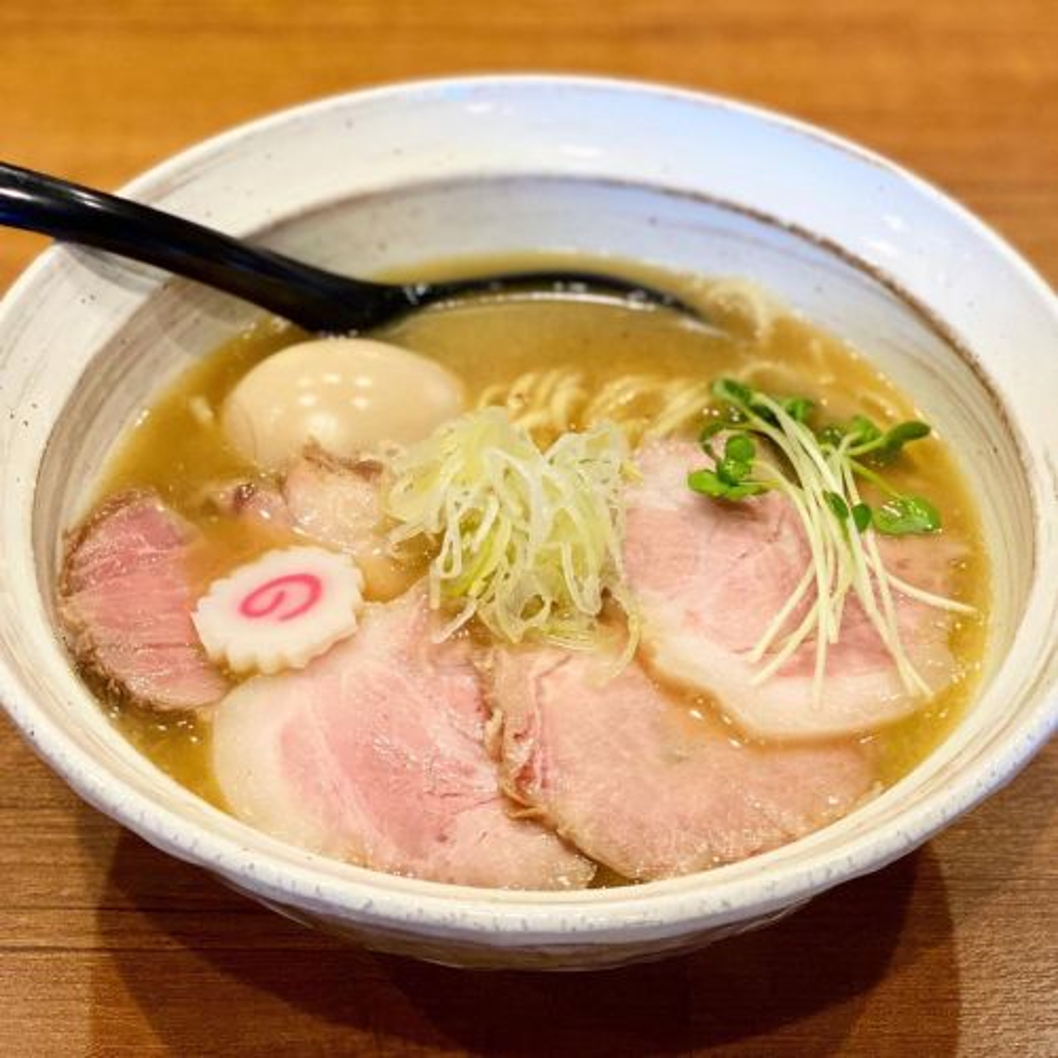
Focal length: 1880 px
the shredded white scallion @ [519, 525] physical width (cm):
5.4
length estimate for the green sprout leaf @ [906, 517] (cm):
1.4
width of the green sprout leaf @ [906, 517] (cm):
0.8
